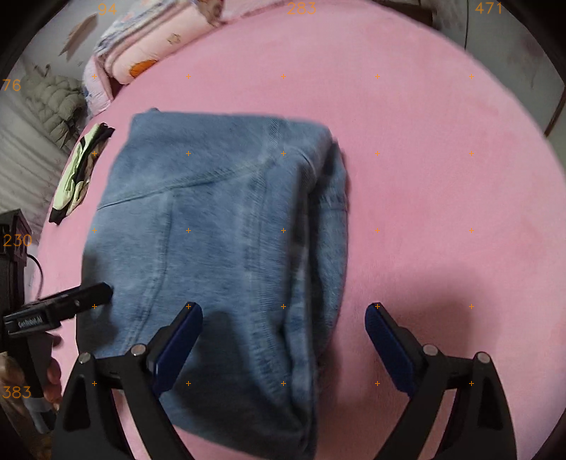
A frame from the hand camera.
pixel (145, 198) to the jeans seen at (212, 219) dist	8.5 cm
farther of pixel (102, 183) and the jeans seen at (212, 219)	pixel (102, 183)
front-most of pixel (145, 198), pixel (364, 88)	pixel (145, 198)
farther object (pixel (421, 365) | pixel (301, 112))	pixel (301, 112)
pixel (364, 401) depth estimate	11.1 cm
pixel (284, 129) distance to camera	15.3 cm
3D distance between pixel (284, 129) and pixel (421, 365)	17.2 cm
